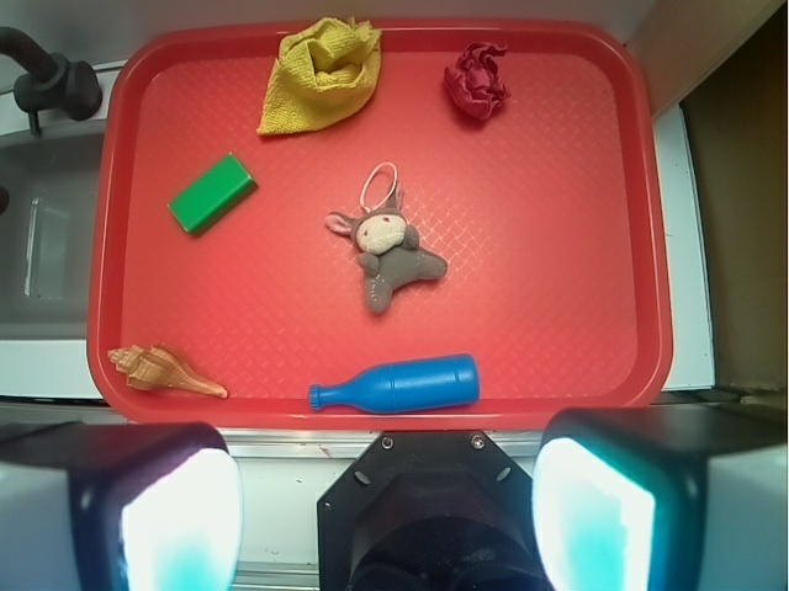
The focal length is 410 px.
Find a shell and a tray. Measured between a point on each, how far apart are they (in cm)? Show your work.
Shell: pixel (162, 367), depth ≈ 27.1 cm
Tray: pixel (641, 185), depth ≈ 28.9 cm
Offset across the image ≈ 36.5 cm
Depth offset = 28.9 - 27.1 = 1.8 cm
Distance = sqrt(offset across the image^2 + depth offset^2) = sqrt(36.5^2 + 1.8^2) = 36.5 cm
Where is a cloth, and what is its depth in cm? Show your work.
Position in the image: (319, 72)
Edges: (271, 69), (373, 91)
Apparent size = sqrt((373 - 271)^2 + (91 - 69)^2) = 104 px
Physical size ≈ 7.5 cm
Distance from the camera = focal length * physical size / apparent size = 410 * 7.5 / 104 = 29.6 cm
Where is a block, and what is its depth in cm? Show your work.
Position in the image: (212, 192)
Edges: (178, 223), (244, 168)
Apparent size = sqrt((244 - 178)^2 + (223 - 168)^2) = 86 px
Physical size ≈ 6.4 cm
Distance from the camera = focal length * physical size / apparent size = 410 * 6.4 / 86 = 30.5 cm
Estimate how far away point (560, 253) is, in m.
0.294
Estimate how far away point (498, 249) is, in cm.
29.6
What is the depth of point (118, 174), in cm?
30.3
